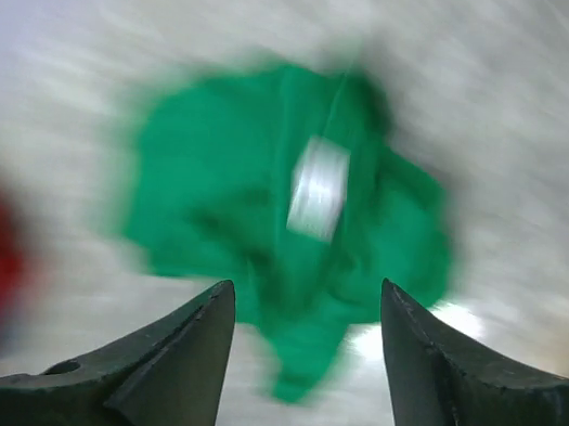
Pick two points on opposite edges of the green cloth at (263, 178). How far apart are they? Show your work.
True size ~ 27.7 cm
Edge pixels: (193, 82), (368, 322)
Apparent size = sqrt((368 - 193)**2 + (322 - 82)**2) = 297 px
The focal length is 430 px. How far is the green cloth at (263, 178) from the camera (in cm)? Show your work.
Distance = focal length * true size / apparent size = 430 * 27.7 / 297 = 40.1 cm
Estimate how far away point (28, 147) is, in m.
0.531
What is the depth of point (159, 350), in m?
0.087
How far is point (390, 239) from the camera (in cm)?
34.1
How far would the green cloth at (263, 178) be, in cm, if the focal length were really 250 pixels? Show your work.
Distance = focal length * true size / apparent size = 250 * 27.7 / 297 = 23.3 cm
